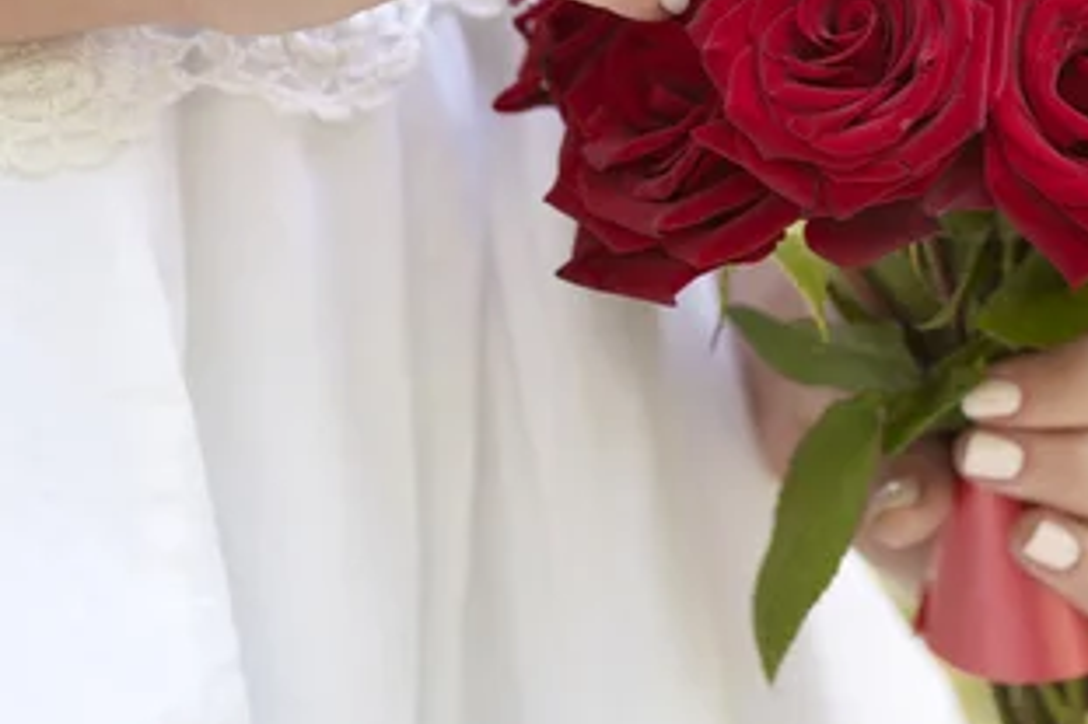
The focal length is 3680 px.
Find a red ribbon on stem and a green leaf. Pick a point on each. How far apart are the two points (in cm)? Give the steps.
Red ribbon on stem: at (1002, 603), depth ≈ 90.7 cm
Green leaf: at (816, 522), depth ≈ 86.4 cm
Difference in the image plane ≈ 5.4 cm
Depth difference = 90.7 − 86.4 = 4.3 cm
Total distance = √(difference in the image plane² + depth difference²) = √(5.4² + 4.3²) = 6.9 cm
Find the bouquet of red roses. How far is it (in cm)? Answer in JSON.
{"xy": [1016, 141], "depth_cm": 78.8}
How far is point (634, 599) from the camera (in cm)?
89.2
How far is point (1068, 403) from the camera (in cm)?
88.8
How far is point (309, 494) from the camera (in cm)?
85.5
